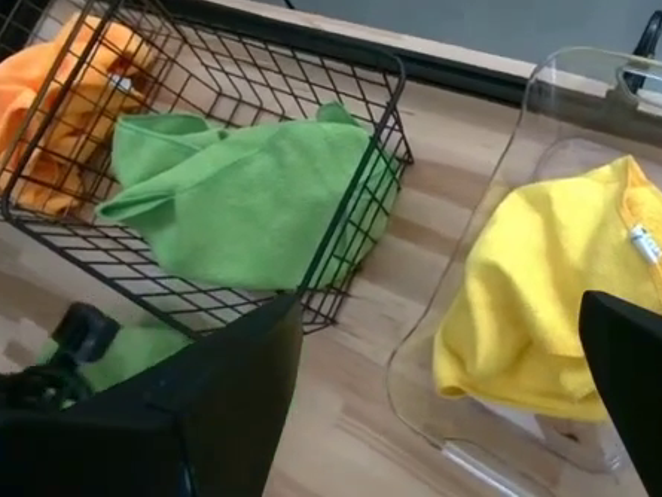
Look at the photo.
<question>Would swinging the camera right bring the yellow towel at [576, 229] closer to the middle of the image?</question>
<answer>yes</answer>
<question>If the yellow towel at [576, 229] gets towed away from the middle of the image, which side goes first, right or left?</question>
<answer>right</answer>
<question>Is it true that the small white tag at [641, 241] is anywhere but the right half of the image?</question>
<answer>no</answer>
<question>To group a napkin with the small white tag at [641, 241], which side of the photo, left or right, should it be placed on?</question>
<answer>right</answer>
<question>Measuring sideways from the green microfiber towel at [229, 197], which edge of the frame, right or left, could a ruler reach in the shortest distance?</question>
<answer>left</answer>
